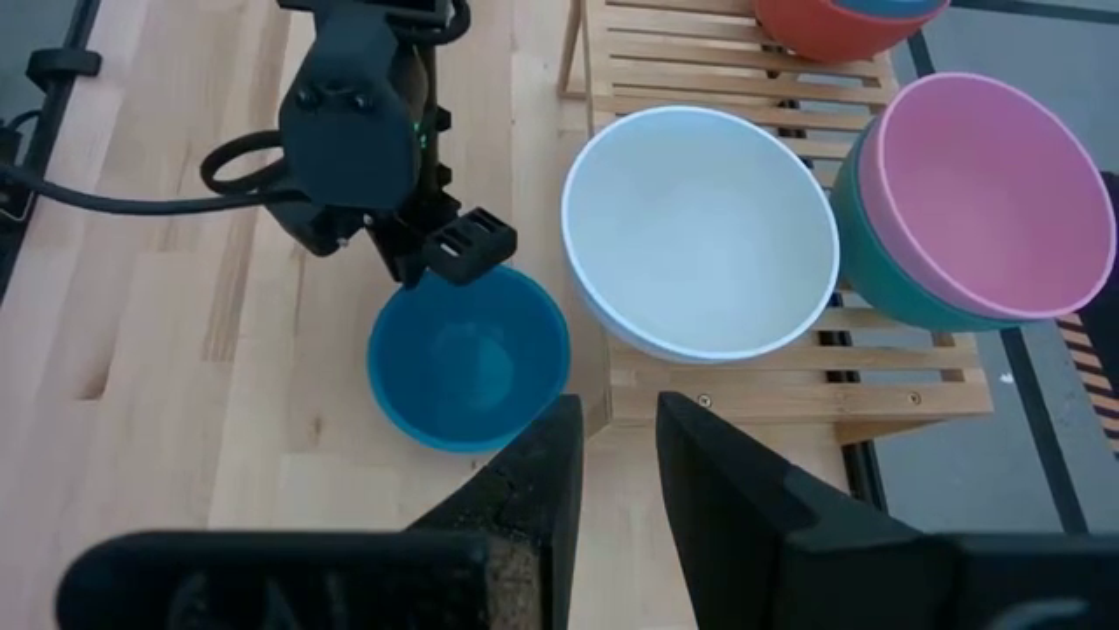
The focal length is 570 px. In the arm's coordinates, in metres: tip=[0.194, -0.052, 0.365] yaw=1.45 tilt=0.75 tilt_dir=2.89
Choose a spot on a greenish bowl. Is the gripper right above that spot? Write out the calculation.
Greenish bowl: at (873, 263)
Going straight down, the gripper lands at: (521, 514)
Error right in the image ≈ 0.180 m
Error up in the image ≈ 0.122 m
Image right, in the arm's axes = (cos(yaw), sin(yaw)) = (cos(1.45), sin(1.45)) = (0.121, 0.993)
Image up, in the arm's axes = (-sin(yaw), cos(yaw)) = (-0.993, 0.121)
Move = error right · image right + error up · image up = 0.180 · (0.121, 0.993) + 0.122 · (-0.993, 0.121) = (-0.099, 0.194) m
Goal = tip + move = (0.194, -0.052) + (-0.099, 0.194) = (0.095, 0.142) m
Length of the move = √((-0.099)² + 0.194²) = 0.218 m
Lined up (within 0.02 m)? 0.218 ≥ 0.02, so no
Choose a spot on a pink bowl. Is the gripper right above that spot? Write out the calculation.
Pink bowl: at (988, 167)
Going straight down, the gripper lands at: (521, 514)
Error right in the image ≈ 0.274 m
Error up in the image ≈ 0.195 m
Image right, in the arm's axes = (cos(yaw), sin(yaw)) = (cos(1.45), sin(1.45)) = (0.121, 0.993)
Image up, in the arm's axes = (-sin(yaw), cos(yaw)) = (-0.993, 0.121)
Move = error right · image right + error up · image up = 0.274 · (0.121, 0.993) + 0.195 · (-0.993, 0.121) = (-0.160, 0.296) m
Goal = tip + move = (0.194, -0.052) + (-0.160, 0.296) = (0.034, 0.244) m
Length of the move = √((-0.160)² + 0.296²) = 0.336 m
Lined up (within 0.02 m)? 0.336 ≥ 0.02, so no
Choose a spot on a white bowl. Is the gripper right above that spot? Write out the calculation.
White bowl: at (701, 228)
Going straight down, the gripper lands at: (521, 514)
Error right in the image ≈ 0.096 m
Error up in the image ≈ 0.157 m
Image right, in the arm's axes = (cos(yaw), sin(yaw)) = (cos(1.45), sin(1.45)) = (0.121, 0.993)
Image up, in the arm's axes = (-sin(yaw), cos(yaw)) = (-0.993, 0.121)
Move = error right · image right + error up · image up = 0.096 · (0.121, 0.993) + 0.157 · (-0.993, 0.121) = (-0.144, 0.114) m
Goal = tip + move = (0.194, -0.052) + (-0.144, 0.114) = (0.050, 0.062) m
Length of the move = √((-0.144)² + 0.114²) = 0.184 m
Lined up (within 0.02 m)? 0.184 ≥ 0.02, so no
